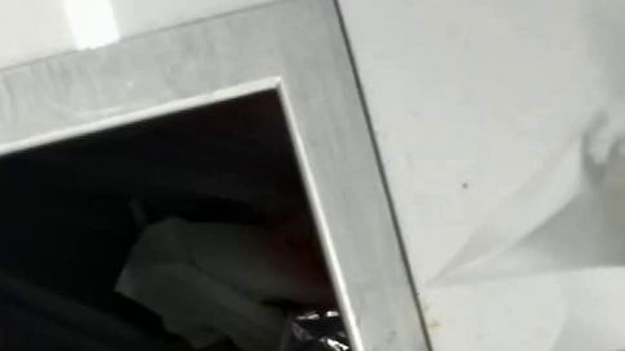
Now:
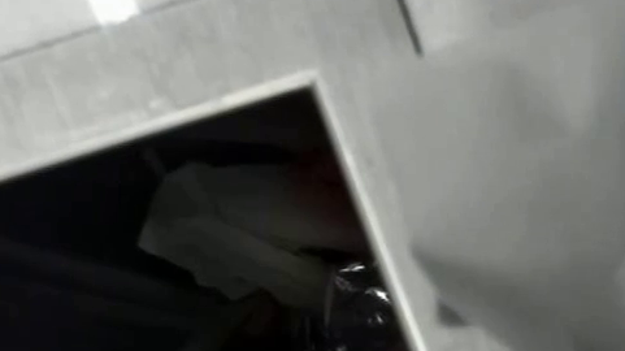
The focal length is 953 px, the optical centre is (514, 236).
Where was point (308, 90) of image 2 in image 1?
[274, 91]
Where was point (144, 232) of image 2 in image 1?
[122, 276]
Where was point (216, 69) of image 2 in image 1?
[210, 72]
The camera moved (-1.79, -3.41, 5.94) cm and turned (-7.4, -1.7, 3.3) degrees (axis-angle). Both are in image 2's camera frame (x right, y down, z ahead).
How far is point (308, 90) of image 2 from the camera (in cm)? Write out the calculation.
In image 1: (274, 91)
Lens distortion: small
Without the rotation = (274, 91) rotated by (7.4, 1.7, -3.3) degrees = (286, -23)
Parallax in y = -23 - 90 = -113 px
Pixels from centre = -23 - 236 = -259 px
Depth = (focal length * move down - pixels from centre * move ahead) / parallax = (953 * (-3.41) - (-259) * 5.94) / (-113) = (-3249.73 - (-1538.46)) / (-113) = -1711.27 / (-113) = 15.1 cm
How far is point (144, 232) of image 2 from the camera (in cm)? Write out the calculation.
In image 1: (122, 276)
Lens distortion: small
Without the rotation = (122, 276) rotated by (7.4, 1.7, -3.3) degrees = (154, 175)
Parallax in y = 175 - 232 = -57 px
Pixels from centre = 175 - 236 = -61 px
Depth = (focal length * move down - pixels from centre * move ahead) / parallax = (953 * (-3.41) - (-61) * 5.94) / (-57) = (-3249.73 - (-362.34)) / (-57) = -2887.39 / (-57) = 50.7 cm
